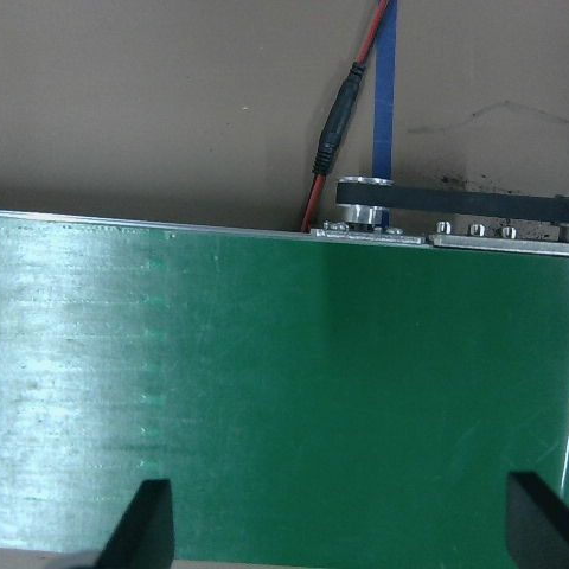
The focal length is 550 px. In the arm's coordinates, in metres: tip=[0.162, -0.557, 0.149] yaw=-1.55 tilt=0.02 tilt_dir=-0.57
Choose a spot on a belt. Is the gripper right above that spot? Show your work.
Belt: pixel (267, 390)
Where the gripper would land: (320, 402)
Offset right in the picture ~ -0.024 m
Offset up in the picture ~ 0.006 m
Picture right, in the arm's axes = (cos(yaw), sin(yaw)) = (cos(-1.55), sin(-1.55)) = (0.021, -1.000)
Picture up, in the arm's axes = (-sin(yaw), cos(yaw)) = (1.000, 0.021)
Move = offset right * picture right + offset up * picture up = -0.024 * (0.021, -1.000) + 0.006 * (1.000, 0.021) = (0.005, 0.024) m
Target = tip + move = (0.162, -0.557) + (0.005, 0.024) = (0.167, -0.533) m
Length of the move = sqrt(0.005**2 + 0.024**2) = 0.025 m
Lined up (within 0.02 m)? 0.025 >= 0.02, so no
